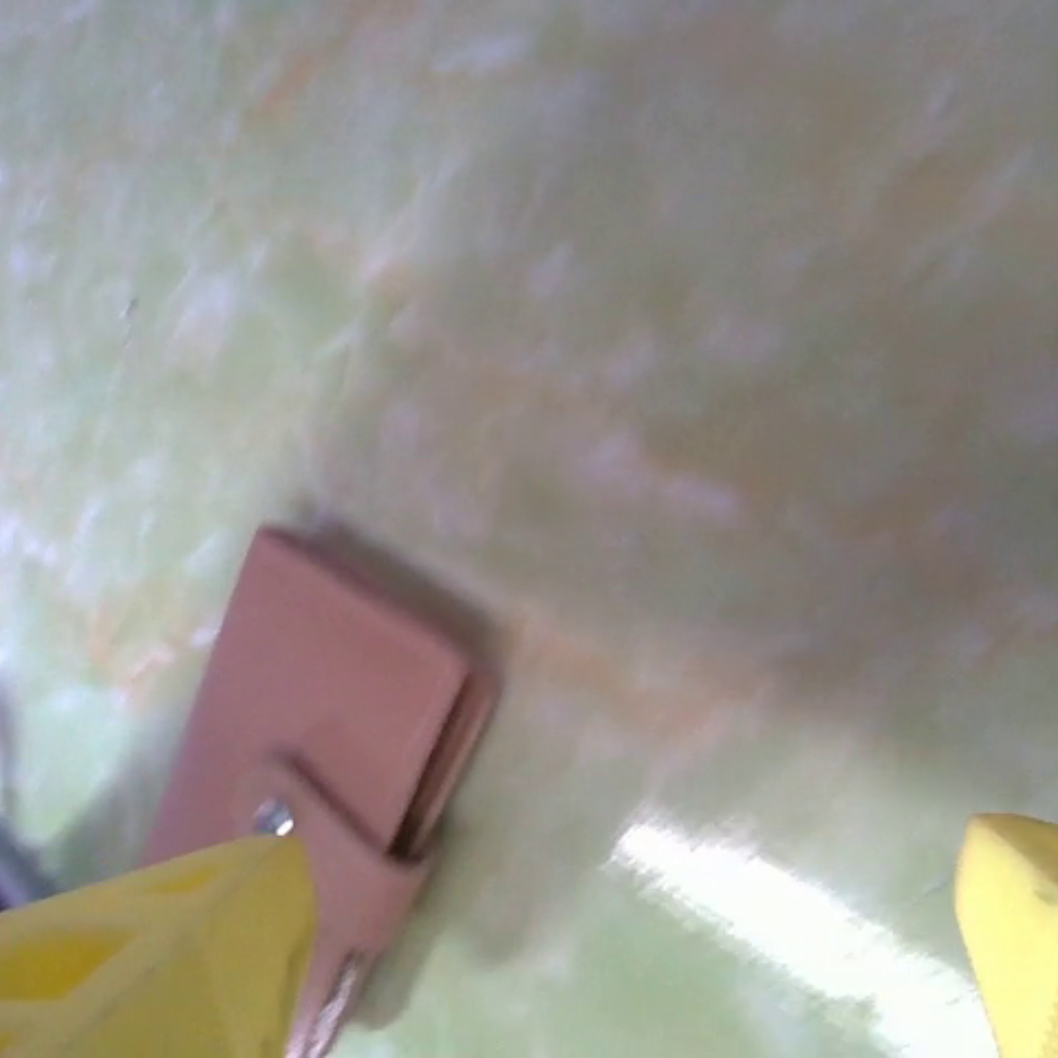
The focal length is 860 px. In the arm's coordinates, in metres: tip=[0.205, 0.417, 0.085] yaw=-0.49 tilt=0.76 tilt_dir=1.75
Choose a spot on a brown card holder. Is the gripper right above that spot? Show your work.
Brown card holder: at (338, 717)
Spot straight below the gripper: (830, 777)
Error right in the image: about -0.107 m
Error up in the image: about 0.010 m
Image right, in the arm's axes = (cos(yaw), sin(yaw)) = (cos(-0.49), sin(-0.49)) = (0.882, -0.471)
Image up, in the arm's axes = (-sin(yaw), cos(yaw)) = (0.471, 0.882)
Move = error right * image right + error up * image up = -0.107 * (0.882, -0.471) + 0.010 * (0.471, 0.882) = (-0.090, 0.059) m
Target = tip + move = (0.205, 0.417) + (-0.090, 0.059) = (0.115, 0.476) m
Length of the move = sqrt((-0.090)^2 + 0.059^2) = 0.108 m
Lined up (within 0.02 m)? 0.108 >= 0.02, so no
